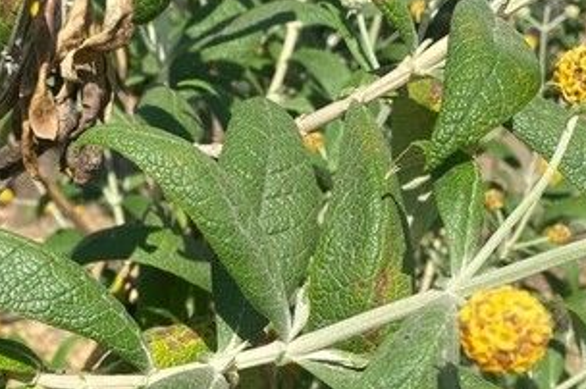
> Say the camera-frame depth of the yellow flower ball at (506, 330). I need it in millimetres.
about 356 millimetres
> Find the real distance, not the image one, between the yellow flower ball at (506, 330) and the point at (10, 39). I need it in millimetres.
about 133 millimetres
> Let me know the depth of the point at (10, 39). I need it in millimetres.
about 401 millimetres
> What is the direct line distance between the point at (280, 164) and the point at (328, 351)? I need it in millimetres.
about 50 millimetres
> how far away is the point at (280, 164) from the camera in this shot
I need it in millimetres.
about 418 millimetres
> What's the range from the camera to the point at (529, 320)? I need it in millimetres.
about 357 millimetres
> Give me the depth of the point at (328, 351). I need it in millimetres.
about 396 millimetres
